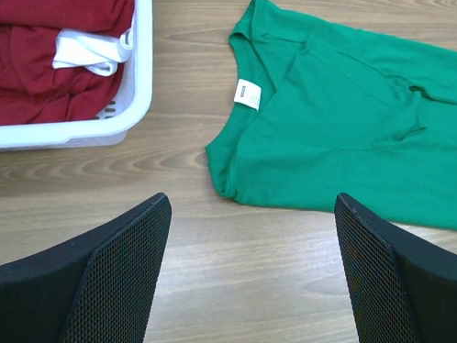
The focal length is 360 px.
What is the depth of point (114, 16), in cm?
34.3
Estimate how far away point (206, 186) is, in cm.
37.9
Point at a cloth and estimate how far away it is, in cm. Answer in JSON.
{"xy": [99, 53], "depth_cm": 35.8}
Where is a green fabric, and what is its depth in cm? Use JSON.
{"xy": [438, 136], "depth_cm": 45.1}
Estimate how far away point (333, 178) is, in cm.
40.1
